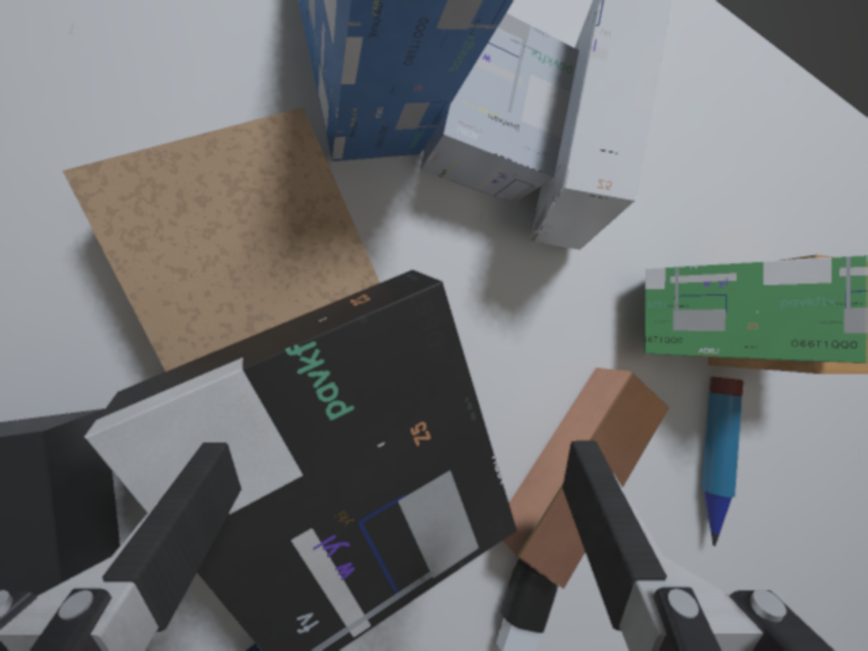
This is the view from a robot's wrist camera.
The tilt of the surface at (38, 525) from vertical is 90 deg.
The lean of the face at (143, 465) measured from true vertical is 72 deg.
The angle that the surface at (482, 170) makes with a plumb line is 0 deg.
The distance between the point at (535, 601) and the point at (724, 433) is 16 centimeters.
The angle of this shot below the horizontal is 73 deg.
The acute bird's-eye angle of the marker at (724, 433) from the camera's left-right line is 83 deg.
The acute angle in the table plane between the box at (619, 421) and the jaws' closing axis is 51 deg.
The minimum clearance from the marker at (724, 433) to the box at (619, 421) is 6 centimeters.
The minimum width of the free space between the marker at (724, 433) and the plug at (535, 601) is 12 centimeters.
